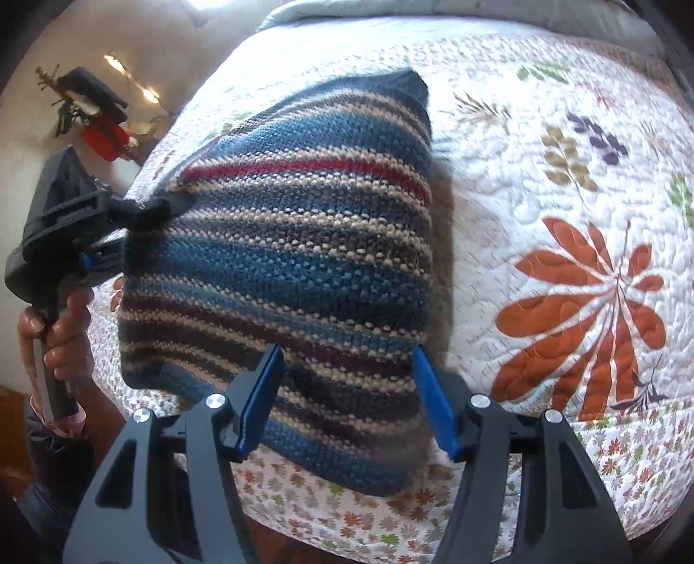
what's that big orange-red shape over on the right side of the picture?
it's a large flower or leaf design on the bed cover.

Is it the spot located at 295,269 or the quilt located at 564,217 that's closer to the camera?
the spot located at 295,269

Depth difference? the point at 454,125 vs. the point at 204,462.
~18.7 cm

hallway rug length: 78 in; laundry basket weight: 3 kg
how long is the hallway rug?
the hallway rug is 78 in long.

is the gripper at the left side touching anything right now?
yes, the black gripper on the left has hold of the edge of a striped knitted item.

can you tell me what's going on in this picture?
a hand-held gripper is grabbing a folded-looking striped knit on a bed with a floral quilt, while another gripper's blue-tipped jaws show at the bottom.

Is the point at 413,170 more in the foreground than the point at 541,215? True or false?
true

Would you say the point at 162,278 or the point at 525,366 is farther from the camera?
the point at 162,278

